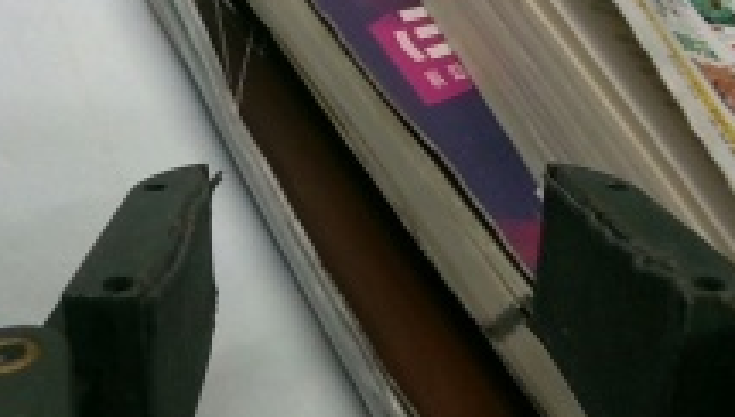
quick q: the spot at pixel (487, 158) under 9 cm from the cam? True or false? False
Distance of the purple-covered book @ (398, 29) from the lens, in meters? Depth: 0.176 m.
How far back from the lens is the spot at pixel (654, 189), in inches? Looks like 6.1 in.
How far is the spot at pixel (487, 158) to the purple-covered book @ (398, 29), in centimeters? It's about 4.0 cm.
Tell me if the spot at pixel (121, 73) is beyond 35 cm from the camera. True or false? False
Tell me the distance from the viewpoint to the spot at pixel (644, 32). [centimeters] 17.2 cm or so.
